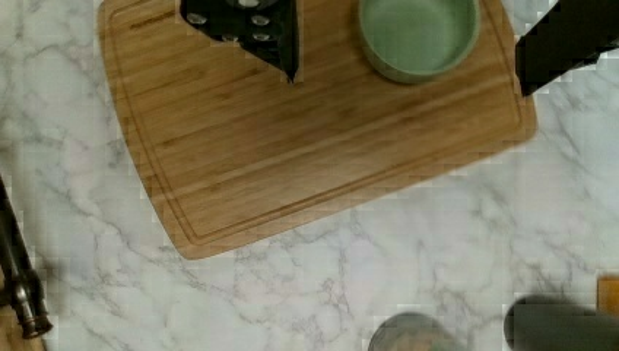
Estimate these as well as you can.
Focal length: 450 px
1. Report the depth value at point column 120, row 261. Report lengths in inches. Round it.
19 inches
2. So how far away from us is point column 22, row 107 in this picture? Report lengths in inches. Round it.
19 inches
3. Quick one: depth of point column 273, row 288? Report lengths in inches. Round it.
19 inches
4. Estimate how far from the lens point column 209, row 106 is. Report lengths in inches. Round it.
19 inches
